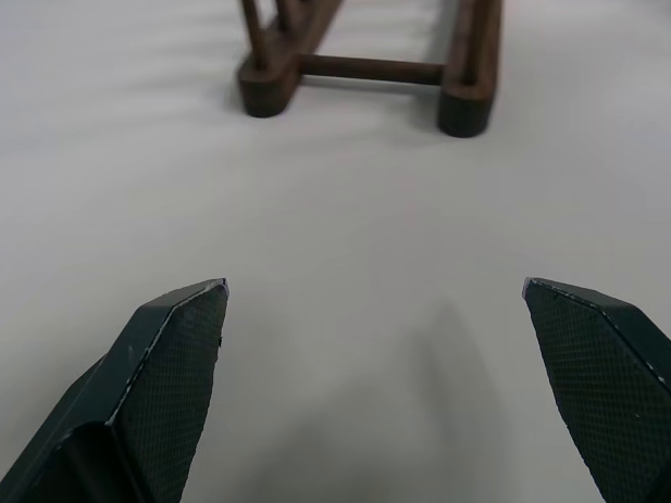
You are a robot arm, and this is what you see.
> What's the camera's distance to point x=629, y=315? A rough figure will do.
7 centimetres
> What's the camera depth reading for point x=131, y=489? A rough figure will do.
6 centimetres
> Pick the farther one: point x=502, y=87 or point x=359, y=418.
point x=502, y=87
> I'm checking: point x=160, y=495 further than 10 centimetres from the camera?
nope
